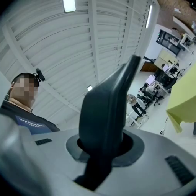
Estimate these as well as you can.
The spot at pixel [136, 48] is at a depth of 2.45 m.
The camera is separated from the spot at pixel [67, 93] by 2.32 m.
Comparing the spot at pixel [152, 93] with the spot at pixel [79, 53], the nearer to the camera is the spot at pixel [79, 53].
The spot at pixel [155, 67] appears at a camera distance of 4.14 m.
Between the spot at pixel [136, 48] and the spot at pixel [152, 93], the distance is 2.93 m.
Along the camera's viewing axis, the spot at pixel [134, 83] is 4.27 m out.
